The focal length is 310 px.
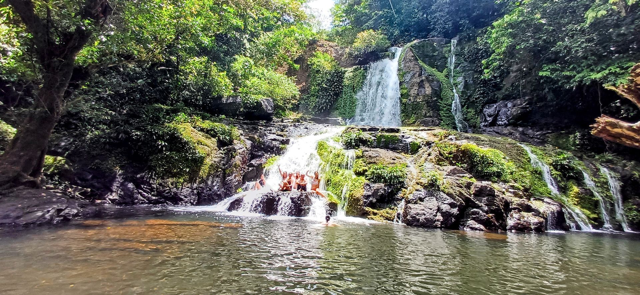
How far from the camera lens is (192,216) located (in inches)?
331

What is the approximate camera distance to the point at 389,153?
12.4 meters

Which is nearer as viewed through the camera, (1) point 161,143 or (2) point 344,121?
(1) point 161,143

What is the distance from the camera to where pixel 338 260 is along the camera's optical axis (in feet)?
15.4

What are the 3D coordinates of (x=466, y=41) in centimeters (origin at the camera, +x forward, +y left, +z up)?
(2322, -1108, 803)

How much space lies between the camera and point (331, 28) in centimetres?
3094

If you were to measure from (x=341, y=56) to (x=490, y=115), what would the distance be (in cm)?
1429

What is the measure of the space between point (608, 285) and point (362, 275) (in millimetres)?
3156

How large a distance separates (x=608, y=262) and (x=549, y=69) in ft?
41.9

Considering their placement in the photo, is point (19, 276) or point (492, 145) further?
point (492, 145)

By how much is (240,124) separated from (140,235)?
1157 cm

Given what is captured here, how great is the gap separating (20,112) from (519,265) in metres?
13.4

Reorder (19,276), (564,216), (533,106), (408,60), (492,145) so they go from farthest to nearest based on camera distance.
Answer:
(408,60) > (533,106) > (492,145) > (564,216) > (19,276)

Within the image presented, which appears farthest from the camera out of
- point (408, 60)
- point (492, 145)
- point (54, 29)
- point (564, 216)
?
point (408, 60)

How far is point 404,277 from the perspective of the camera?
4012mm

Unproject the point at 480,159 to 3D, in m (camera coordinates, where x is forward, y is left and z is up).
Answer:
(10.91, -5.70, -0.43)

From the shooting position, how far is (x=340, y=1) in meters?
31.9

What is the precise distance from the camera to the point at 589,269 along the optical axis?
470cm

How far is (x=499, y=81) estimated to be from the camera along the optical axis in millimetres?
19625

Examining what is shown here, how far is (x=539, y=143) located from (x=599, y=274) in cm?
1318

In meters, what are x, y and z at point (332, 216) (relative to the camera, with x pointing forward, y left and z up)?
(10.05, -0.42, -2.24)

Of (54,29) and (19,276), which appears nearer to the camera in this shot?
(19,276)

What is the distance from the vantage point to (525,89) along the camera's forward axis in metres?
17.4
